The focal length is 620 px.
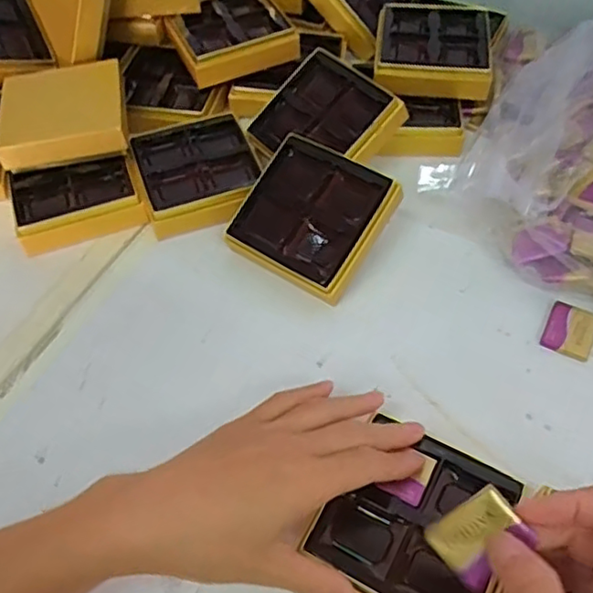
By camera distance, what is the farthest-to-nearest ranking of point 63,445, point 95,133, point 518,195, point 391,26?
point 391,26 → point 95,133 → point 518,195 → point 63,445

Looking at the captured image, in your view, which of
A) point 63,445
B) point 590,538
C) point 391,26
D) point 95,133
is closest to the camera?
point 590,538

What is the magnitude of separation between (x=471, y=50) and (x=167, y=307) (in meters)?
0.35

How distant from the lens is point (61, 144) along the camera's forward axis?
1.614 feet

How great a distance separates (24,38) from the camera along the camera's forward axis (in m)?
0.58

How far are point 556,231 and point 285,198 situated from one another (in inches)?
7.83

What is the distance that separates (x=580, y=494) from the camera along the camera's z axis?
263 millimetres

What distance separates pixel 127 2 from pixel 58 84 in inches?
4.35

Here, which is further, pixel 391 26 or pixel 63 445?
pixel 391 26

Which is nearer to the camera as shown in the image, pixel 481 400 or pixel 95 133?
pixel 481 400

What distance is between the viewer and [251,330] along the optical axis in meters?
0.45

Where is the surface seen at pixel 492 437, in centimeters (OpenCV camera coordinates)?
(12.5, 8.9, 39.2)

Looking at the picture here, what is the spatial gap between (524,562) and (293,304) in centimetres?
24.6

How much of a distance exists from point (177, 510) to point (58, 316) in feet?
0.77

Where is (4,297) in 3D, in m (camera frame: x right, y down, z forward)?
(-0.221, 0.001, 0.467)

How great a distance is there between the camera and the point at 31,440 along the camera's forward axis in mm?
394

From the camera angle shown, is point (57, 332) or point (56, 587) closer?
point (56, 587)

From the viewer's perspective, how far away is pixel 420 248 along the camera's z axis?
1.591 ft

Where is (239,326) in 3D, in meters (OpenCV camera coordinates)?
(-0.041, 0.022, 0.447)

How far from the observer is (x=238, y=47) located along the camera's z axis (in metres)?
0.56

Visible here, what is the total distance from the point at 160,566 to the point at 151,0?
509 mm

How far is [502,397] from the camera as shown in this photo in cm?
40.7

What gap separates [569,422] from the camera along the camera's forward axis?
0.39 metres
